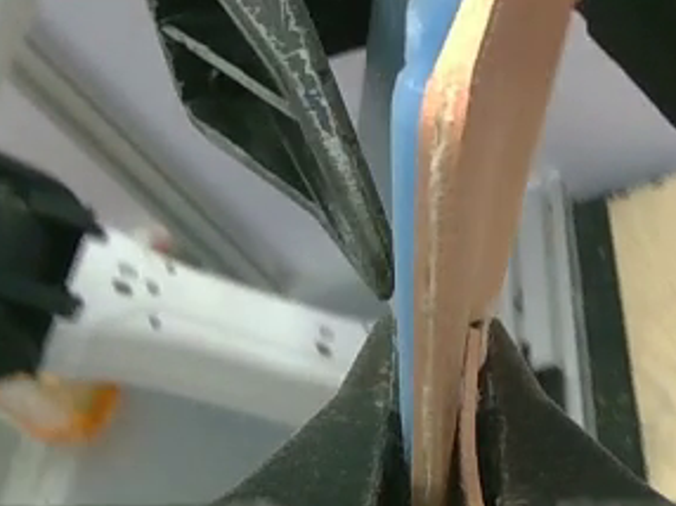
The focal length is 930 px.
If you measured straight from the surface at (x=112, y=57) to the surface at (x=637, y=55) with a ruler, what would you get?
roughly 60.5 cm
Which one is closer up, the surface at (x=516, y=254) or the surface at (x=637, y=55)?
It's the surface at (x=637, y=55).
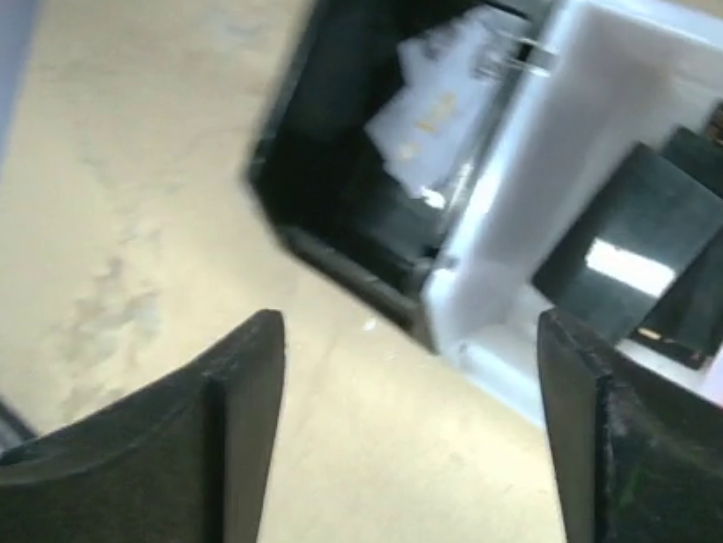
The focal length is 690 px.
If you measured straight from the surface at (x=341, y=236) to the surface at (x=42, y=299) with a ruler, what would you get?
roughly 32.2 cm
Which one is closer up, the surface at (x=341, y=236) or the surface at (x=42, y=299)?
It's the surface at (x=341, y=236).
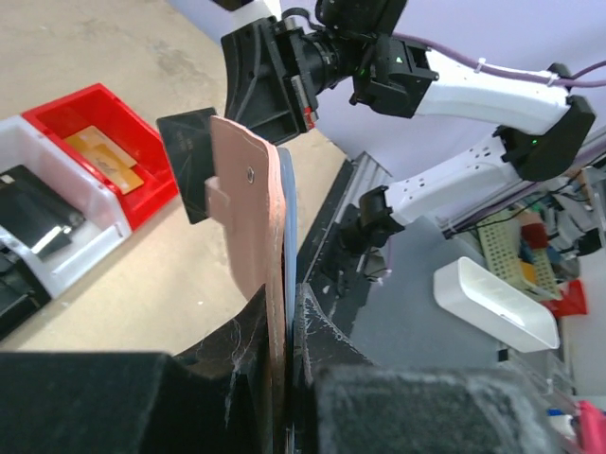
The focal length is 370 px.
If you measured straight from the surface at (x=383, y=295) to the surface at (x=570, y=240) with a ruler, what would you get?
roughly 102.5 cm
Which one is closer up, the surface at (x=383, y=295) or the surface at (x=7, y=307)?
It's the surface at (x=7, y=307).
